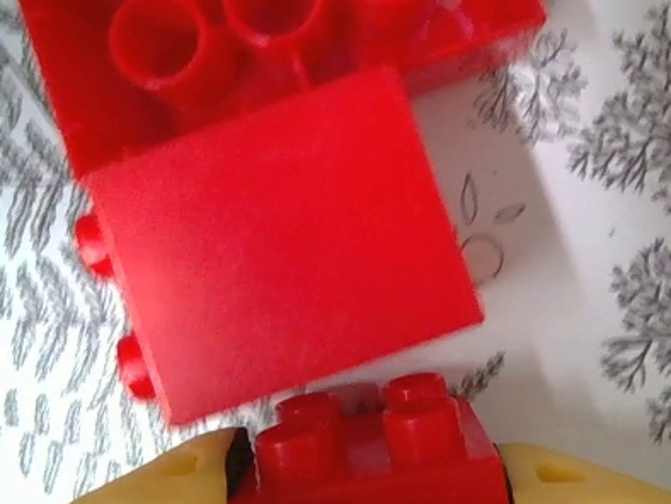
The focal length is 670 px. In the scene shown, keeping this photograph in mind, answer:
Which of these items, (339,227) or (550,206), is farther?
(550,206)

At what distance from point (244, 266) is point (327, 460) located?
25 millimetres

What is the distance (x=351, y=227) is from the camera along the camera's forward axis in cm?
7.5

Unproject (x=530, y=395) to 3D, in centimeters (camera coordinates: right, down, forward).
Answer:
(3.1, 2.3, 10.4)

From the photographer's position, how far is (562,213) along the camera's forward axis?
0.103 m

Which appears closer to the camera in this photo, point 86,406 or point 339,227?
point 339,227

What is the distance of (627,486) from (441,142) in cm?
5.6

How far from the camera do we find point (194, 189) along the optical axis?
2.98 inches

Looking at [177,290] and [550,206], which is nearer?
[177,290]

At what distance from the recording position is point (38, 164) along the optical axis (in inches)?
4.34

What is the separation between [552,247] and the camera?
0.103 meters

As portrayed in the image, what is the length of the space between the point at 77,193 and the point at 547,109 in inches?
3.03

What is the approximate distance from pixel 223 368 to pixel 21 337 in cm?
5.2

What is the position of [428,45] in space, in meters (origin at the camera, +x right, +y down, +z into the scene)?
(0.014, -0.031, 0.098)

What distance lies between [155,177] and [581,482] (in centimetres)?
6.0

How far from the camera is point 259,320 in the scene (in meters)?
0.075

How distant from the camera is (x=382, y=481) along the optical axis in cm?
7.5

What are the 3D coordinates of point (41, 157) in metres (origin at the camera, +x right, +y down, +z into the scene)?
(-0.048, -0.016, 0.110)

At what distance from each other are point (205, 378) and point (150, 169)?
0.080 feet

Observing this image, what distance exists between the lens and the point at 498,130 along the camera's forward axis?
0.341 feet

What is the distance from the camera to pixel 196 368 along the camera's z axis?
7.6 cm
